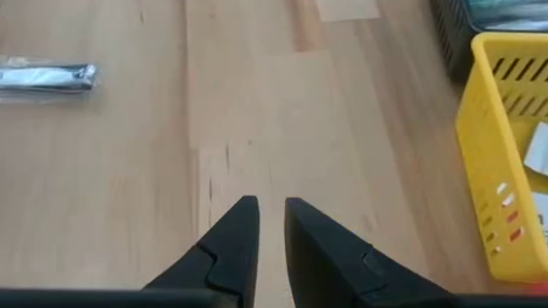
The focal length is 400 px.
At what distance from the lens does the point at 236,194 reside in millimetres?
206

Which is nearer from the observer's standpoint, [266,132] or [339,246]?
[339,246]

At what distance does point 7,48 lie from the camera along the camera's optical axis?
24.7cm

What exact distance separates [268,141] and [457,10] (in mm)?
130

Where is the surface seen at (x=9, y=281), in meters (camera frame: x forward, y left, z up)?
(0.177, 0.125, -0.061)

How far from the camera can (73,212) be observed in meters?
0.196

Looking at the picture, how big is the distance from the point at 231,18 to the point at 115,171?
5.18 inches

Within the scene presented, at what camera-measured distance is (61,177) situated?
0.671 feet

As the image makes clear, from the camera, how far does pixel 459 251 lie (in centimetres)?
19.8

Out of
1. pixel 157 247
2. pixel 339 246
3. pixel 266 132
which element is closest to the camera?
pixel 339 246

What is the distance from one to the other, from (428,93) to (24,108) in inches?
9.56

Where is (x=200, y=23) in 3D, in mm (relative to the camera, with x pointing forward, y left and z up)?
(265, 51, 89)

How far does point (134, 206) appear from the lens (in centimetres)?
19.9

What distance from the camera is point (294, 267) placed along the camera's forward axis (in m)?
0.094

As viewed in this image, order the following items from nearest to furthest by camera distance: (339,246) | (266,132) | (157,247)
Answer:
(339,246)
(157,247)
(266,132)

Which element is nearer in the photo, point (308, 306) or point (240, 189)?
point (308, 306)

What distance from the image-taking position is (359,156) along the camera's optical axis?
0.220 metres

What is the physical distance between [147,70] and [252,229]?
190mm

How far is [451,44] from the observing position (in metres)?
0.241

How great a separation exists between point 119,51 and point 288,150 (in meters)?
0.130

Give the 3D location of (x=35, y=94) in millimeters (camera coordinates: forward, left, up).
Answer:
(229, 146, 37)

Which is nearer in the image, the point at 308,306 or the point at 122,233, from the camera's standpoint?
the point at 308,306

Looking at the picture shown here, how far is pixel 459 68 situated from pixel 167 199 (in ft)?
0.599
